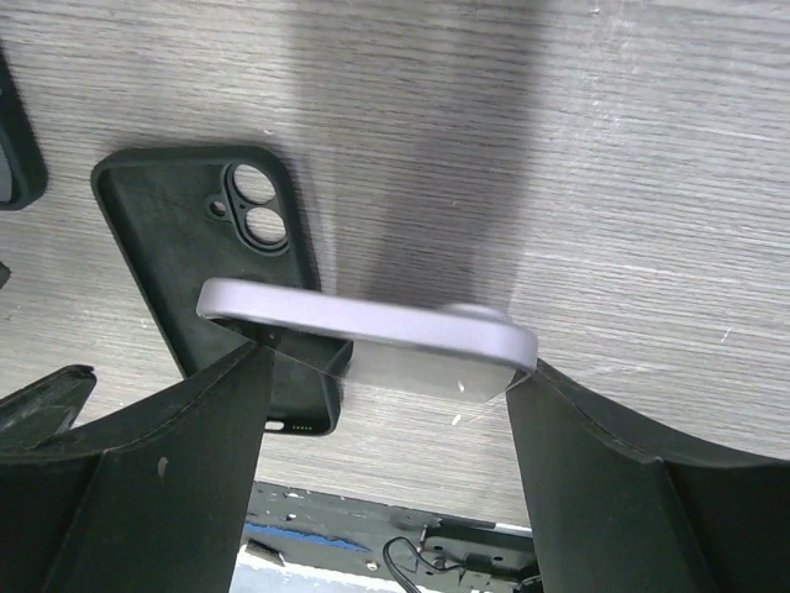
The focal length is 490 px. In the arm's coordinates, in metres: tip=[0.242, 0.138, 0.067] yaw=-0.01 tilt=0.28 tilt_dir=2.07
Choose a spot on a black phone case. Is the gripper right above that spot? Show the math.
Black phone case: at (157, 194)
Where the gripper would land: (409, 263)
Offset right in the picture ≈ -0.096 m
Offset up in the picture ≈ 0.026 m
Picture right, in the arm's axes = (cos(yaw), sin(yaw)) = (cos(-0.01), sin(-0.01)) = (1.000, -0.010)
Picture up, in the arm's axes = (-sin(yaw), cos(yaw)) = (0.010, 1.000)
Move = offset right · picture right + offset up · picture up = -0.096 · (1.000, -0.010) + 0.026 · (0.010, 1.000) = (-0.096, 0.027) m
Target = tip + move = (0.242, 0.138) + (-0.096, 0.027) = (0.146, 0.165) m
Length of the move = √((-0.096)² + 0.027²) = 0.100 m
Lined up (within 0.02 m)? 0.100 ≥ 0.02, so no
